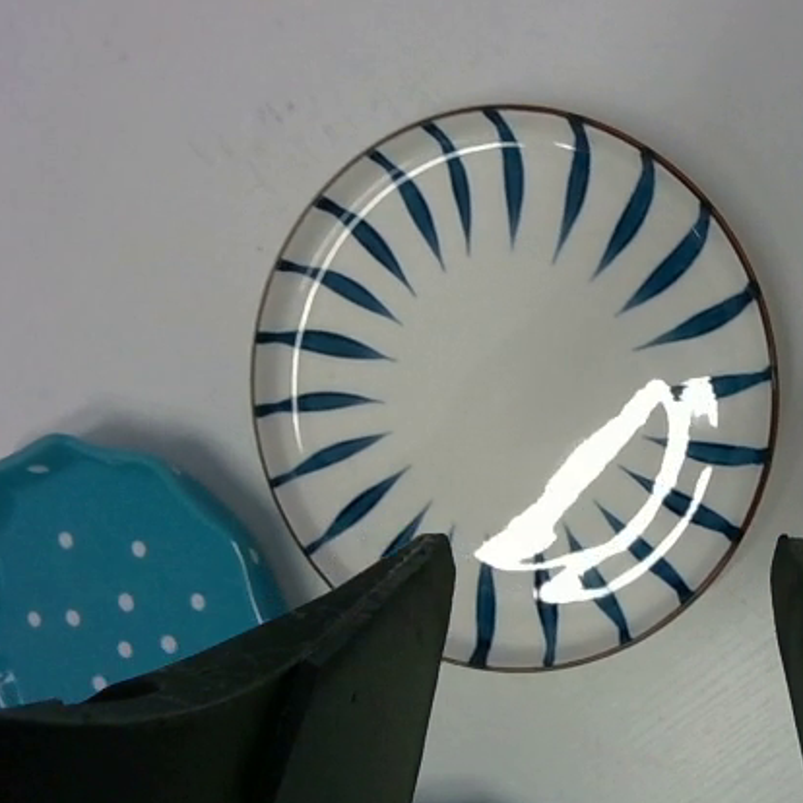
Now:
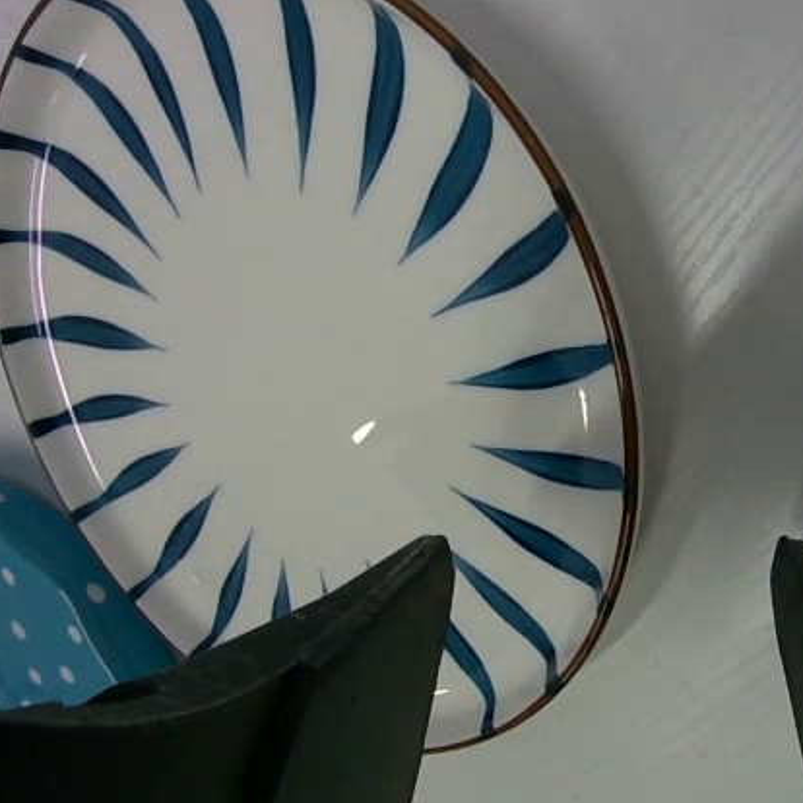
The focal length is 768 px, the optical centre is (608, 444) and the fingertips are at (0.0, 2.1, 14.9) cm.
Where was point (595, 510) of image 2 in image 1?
[734, 482]
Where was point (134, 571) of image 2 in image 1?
[311, 532]
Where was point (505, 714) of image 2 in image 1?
[638, 629]
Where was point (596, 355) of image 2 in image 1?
[755, 377]
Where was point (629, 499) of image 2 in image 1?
[765, 471]
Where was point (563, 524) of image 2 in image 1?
[707, 493]
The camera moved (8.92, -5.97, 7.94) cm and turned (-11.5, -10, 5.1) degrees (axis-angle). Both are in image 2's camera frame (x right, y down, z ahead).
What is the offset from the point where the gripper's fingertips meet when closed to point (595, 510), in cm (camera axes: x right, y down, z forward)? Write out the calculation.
Same point in image 1: (734, 482)
Lens distortion: small
Corrected for the turn = (734, 482) rotated by (11.5, 10, -5.1) degrees = (876, 307)
Shift in x = 876 - 595 = 281 px
Pixels from centre = 876 - 608 = 268 px
Depth = (focal length * move right - pixels from centre * move ahead) / shift = (768 * 8.92 - 268 * 7.94) / 281 = (6850.56 - 2127.92) / 281 = 4722.64 / 281 = 16.8 cm
Right of the camera = (x - centre x) * depth / focal length = (595 - 608) * 16.8 / 768 = -0.3 cm
Down from the camera = (y - centre y) * depth / focal length = (510 - 444) * 16.8 / 768 = 1.4 cm
Offset = (right, down, depth) - fingertips = (-0.3, 1.4, 16.8) - (0.0, 2.1, 14.9) = (-0.3, -0.7, 1.9) cm
Would the fingertips close on that exact spot? no
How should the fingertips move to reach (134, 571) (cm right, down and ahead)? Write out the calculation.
Same point in image 1: (311, 532)
Lens distortion: small
Corrected for the turn = (311, 532) rotated by (11.5, 10, -5.1) degrees = (460, 396)
Shift in x = 460 - 134 = 326 px
Pixels from centre = 460 - 608 = -148 px
Depth = (focal length * move right - pixels from centre * move ahead) / shift = (768 * 8.92 - (-148) * 7.94) / 326 = (6850.56 - (-1175.12)) / 326 = 8025.68 / 326 = 24.6 cm
Right of the camera ≈ -15.4 cm
Down from the camera ≈ 4.1 cm
Offset = (right, down, depth) - fingertips = (-15.4, 4.1, 24.6) - (0.0, 2.1, 14.9) = (-15.4, 2.0, 9.7) cm
Would the fingertips close on that exact spot? no
